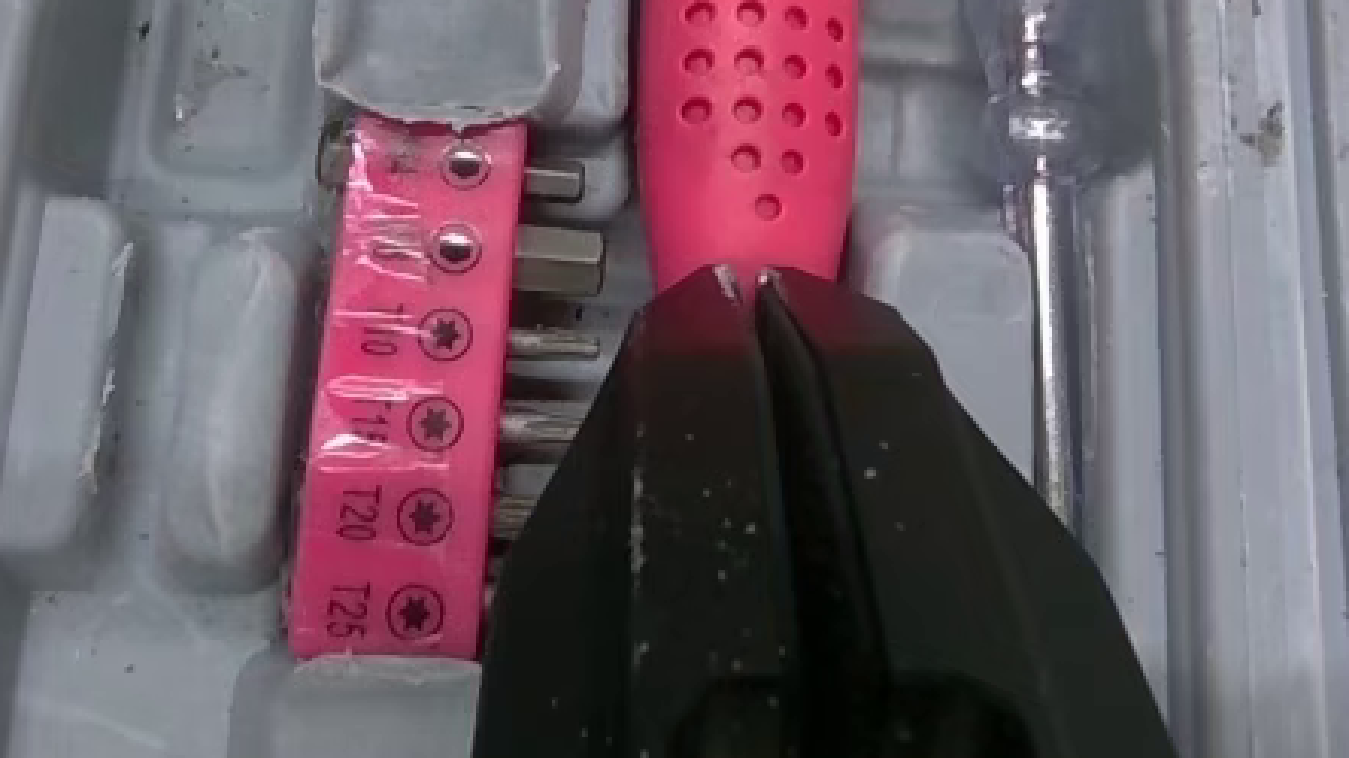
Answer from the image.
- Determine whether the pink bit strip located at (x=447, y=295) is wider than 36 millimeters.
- No.
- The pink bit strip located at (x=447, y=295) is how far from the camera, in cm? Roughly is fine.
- 10 centimeters.
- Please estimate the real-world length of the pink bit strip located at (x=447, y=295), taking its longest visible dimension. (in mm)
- 45 millimeters.
